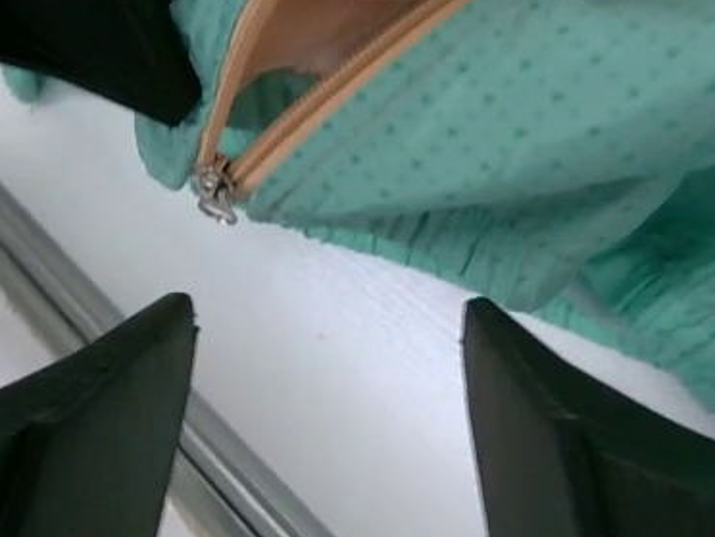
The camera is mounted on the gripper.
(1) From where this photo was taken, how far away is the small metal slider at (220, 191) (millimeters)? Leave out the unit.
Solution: 174
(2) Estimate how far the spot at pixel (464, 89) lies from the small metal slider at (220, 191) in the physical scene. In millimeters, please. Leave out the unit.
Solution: 63
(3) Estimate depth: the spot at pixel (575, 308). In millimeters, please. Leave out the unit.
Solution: 230
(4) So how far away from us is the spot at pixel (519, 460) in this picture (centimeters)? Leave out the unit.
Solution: 9.6
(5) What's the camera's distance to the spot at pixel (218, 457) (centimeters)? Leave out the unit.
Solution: 32.5
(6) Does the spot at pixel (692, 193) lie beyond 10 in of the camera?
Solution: no
